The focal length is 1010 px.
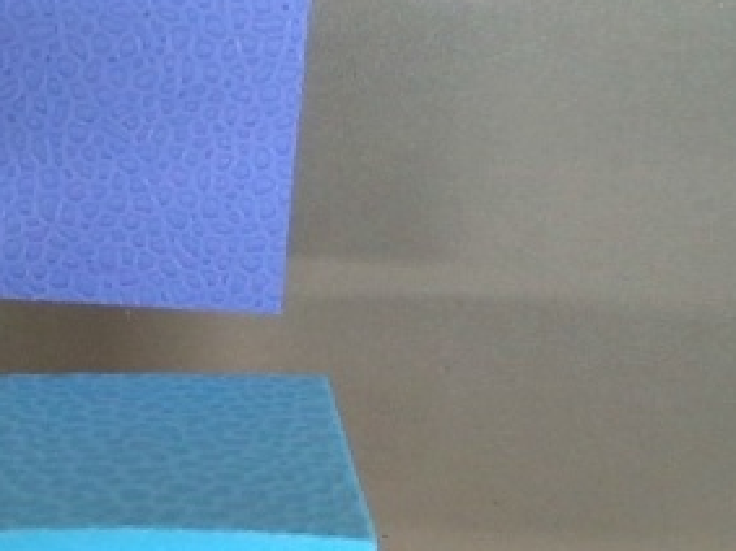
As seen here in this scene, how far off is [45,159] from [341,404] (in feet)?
0.375

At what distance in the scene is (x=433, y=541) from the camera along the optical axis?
0.894 feet

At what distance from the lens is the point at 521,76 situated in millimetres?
237

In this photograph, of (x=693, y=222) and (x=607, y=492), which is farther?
(x=607, y=492)

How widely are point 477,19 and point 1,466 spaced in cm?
15.0

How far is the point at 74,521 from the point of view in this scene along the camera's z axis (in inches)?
4.59

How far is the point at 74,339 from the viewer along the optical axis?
9.45 inches

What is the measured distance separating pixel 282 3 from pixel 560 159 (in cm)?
9.9

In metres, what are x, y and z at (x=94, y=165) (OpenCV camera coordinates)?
(-0.047, -0.019, 0.168)

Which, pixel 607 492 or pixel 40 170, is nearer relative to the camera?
pixel 40 170

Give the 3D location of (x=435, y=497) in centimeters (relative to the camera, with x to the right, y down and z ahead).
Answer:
(1.7, 5.8, 26.8)

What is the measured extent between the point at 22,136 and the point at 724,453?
19.8 centimetres

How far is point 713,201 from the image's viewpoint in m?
0.253

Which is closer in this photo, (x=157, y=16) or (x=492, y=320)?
(x=157, y=16)

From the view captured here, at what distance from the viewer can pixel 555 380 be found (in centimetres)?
26.2

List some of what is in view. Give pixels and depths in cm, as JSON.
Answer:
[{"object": "purple block", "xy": [128, 139], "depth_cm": 16.7}, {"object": "blue block", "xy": [128, 547], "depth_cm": 11.6}]

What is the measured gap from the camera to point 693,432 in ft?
0.893

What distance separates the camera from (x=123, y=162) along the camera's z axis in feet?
0.552
